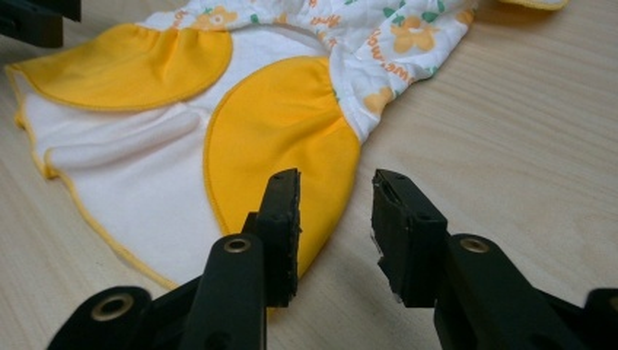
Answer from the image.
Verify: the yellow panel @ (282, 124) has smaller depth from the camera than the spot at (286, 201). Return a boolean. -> false
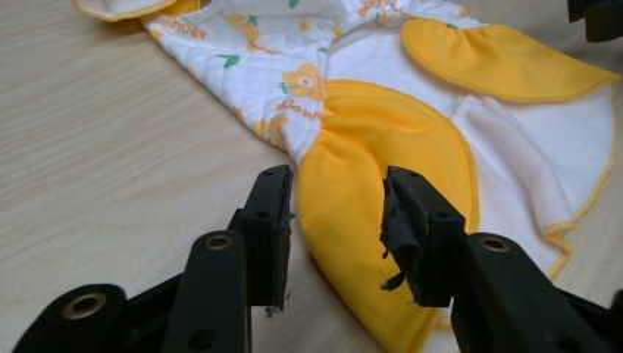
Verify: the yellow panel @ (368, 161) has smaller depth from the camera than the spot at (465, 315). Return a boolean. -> false
